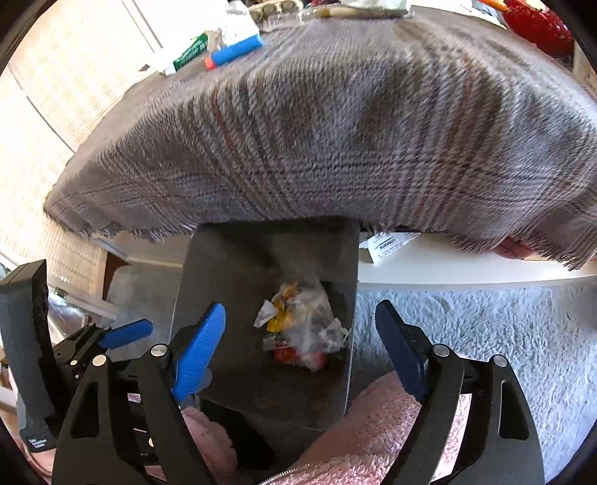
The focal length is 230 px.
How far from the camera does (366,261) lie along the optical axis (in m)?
0.380

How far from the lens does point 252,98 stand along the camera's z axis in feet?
0.297

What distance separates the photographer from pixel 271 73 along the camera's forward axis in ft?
0.275

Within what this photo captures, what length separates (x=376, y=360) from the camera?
0.344 m

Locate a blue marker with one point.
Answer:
[234, 52]

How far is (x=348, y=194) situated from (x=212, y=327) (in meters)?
0.121

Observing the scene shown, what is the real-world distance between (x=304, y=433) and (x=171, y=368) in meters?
0.370

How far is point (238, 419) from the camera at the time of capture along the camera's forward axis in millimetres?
334

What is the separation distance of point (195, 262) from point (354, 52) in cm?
25.4

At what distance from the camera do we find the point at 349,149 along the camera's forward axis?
11.3 centimetres

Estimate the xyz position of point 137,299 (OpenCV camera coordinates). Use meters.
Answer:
(-0.460, 0.155, 0.532)

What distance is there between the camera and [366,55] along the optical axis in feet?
0.230

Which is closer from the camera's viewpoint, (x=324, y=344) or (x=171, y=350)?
(x=171, y=350)

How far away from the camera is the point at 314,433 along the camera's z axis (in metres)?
0.296

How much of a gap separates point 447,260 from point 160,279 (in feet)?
2.168

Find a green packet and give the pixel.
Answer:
[190, 52]

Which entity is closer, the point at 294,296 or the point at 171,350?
the point at 171,350

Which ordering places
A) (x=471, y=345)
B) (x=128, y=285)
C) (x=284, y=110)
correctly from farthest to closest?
1. (x=128, y=285)
2. (x=471, y=345)
3. (x=284, y=110)

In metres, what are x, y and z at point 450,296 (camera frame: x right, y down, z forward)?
(0.282, 0.094, 0.349)
